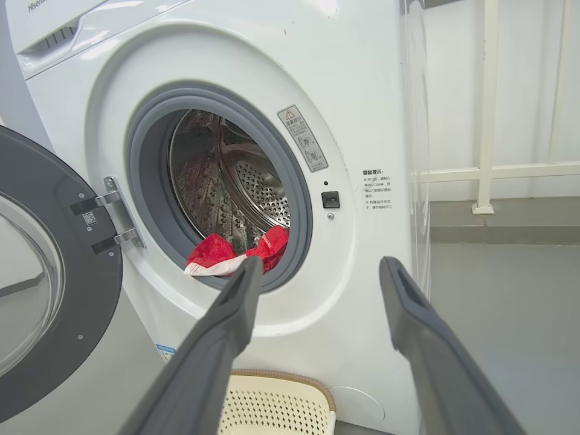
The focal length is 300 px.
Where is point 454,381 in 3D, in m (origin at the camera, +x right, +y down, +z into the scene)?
(0.031, 0.031, 0.053)

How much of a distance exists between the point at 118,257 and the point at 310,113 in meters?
0.423

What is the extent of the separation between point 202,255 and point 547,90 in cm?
106.6

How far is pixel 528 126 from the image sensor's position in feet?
2.833

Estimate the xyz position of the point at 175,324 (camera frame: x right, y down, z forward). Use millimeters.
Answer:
(-226, 214, 600)

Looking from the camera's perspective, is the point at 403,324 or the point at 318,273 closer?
the point at 403,324

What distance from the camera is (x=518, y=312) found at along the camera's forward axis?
2.222ft

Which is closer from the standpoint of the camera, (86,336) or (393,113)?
(393,113)

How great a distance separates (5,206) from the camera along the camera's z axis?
0.414 meters

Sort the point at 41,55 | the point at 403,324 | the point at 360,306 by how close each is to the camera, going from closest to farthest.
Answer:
the point at 403,324, the point at 360,306, the point at 41,55

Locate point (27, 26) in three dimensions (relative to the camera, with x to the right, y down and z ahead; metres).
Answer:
(-0.377, -0.275, 0.426)

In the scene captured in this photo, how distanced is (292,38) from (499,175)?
0.942m

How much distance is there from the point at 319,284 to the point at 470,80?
0.874 metres

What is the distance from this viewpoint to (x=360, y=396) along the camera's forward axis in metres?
0.447

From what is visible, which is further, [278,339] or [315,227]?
[278,339]

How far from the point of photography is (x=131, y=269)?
0.580 m

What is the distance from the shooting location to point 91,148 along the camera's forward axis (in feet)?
1.605

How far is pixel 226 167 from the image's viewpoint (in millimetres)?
772

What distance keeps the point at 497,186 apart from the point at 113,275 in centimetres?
119.6

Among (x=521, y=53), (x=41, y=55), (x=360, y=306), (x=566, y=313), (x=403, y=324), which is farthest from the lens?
(x=521, y=53)

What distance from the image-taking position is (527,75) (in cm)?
81.4

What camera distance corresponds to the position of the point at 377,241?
1.085ft

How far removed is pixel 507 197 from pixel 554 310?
20.12 inches
